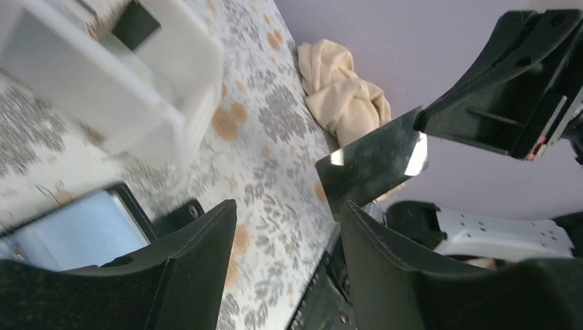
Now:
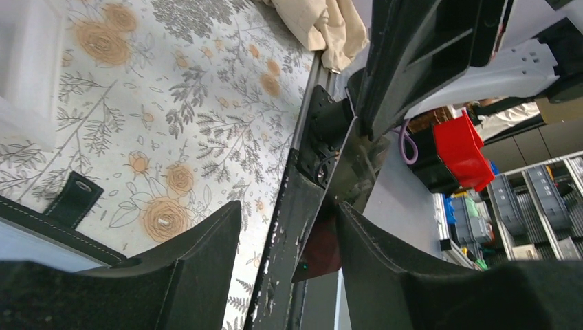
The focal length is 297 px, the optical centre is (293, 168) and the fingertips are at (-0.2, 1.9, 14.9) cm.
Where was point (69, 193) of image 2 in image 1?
[171, 216]
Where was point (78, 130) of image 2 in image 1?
[190, 174]
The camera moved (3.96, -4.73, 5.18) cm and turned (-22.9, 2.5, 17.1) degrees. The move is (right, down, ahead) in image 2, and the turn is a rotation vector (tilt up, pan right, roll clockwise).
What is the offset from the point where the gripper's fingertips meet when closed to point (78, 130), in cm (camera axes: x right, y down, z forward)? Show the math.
Match in image 1: (190, 174)
Lens distortion: small
Corrected for the turn = (190, 174) rotated by (22.9, -2.5, -17.1) degrees = (158, 86)
Disparity in x = 158 - 78 = 80 px
Pixels from centre = 158 - 293 = -135 px
Depth = (focal length · move right - pixels from centre · move ahead) / disparity = (297 · 3.96 - (-135) · 5.18) / 80 = (1176.12 - (-699.3)) / 80 = 1875.42 / 80 = 23.4 cm
Right of the camera ≈ -17.2 cm
Down from the camera ≈ -3.0 cm
From the fingertips = (right, down, depth) - fingertips = (-17.2, -3.0, 23.4) - (-0.2, 1.9, 14.9) = (-17.0, -4.9, 8.5) cm
If I closed now, would that point be between the fingertips? no
